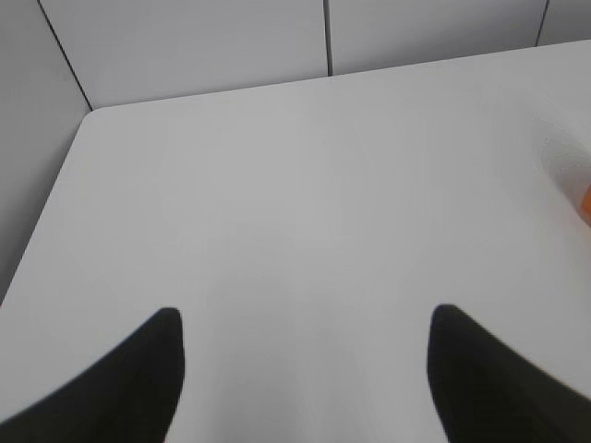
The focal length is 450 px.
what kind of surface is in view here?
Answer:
a plain, pale grey-white flat surface
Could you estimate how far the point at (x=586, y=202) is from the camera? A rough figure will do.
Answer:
approx. 47 cm
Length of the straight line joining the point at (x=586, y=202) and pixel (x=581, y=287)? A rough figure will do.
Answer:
approx. 11 cm
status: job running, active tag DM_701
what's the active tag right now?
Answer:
the active tag is DM_701.
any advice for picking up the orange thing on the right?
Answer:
move the camera right first to see all of it, then close the gripper on it slowly and gently.
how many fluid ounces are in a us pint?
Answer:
16 us fluid ounces
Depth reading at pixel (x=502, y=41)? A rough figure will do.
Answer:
approx. 75 cm
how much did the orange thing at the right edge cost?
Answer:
i can't tell what it cost from a photo.
